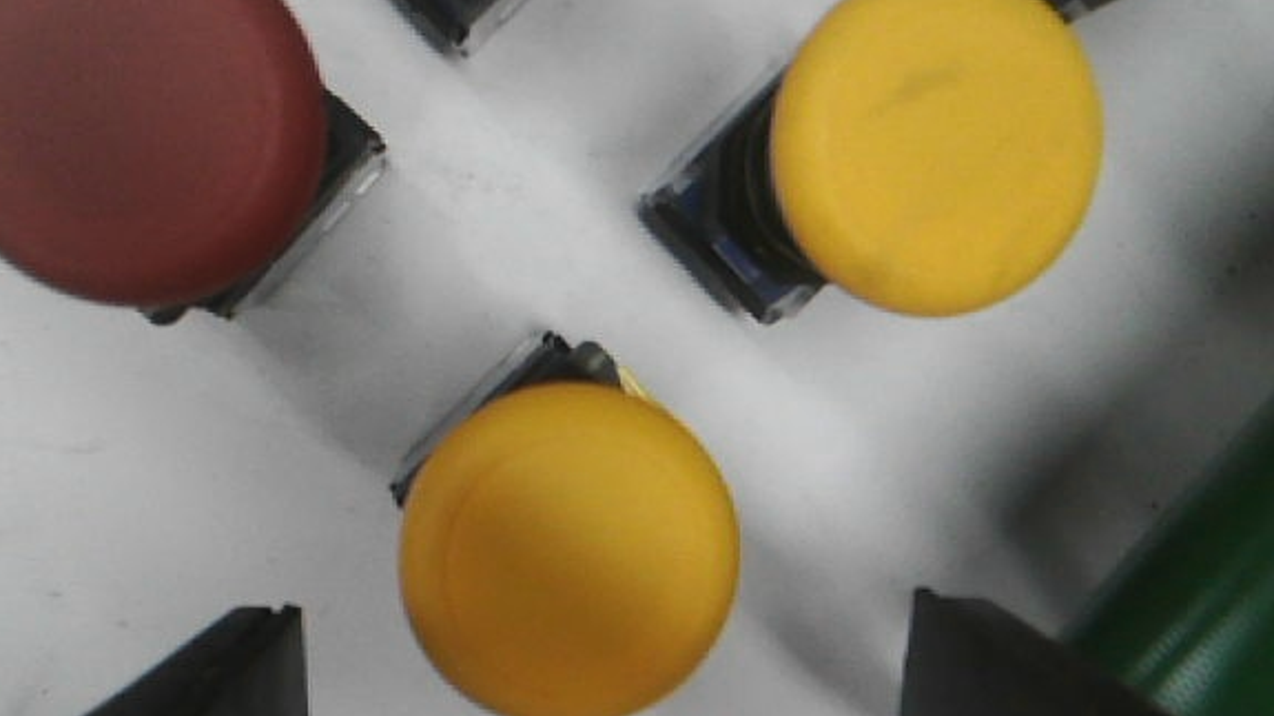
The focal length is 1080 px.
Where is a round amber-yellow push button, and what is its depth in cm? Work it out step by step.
Location: (570, 555)
Edges: (440, 673), (685, 429)
Size in the image = √((685 − 440)² + (673 − 429)²) = 346 px
Physical size ≈ 3.8 cm
Depth = focal length × physical size / size in the image = 1080 × 3.8 / 346 = 11.9 cm
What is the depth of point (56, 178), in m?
0.106
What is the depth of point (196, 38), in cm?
10.6
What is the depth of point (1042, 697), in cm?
9.3
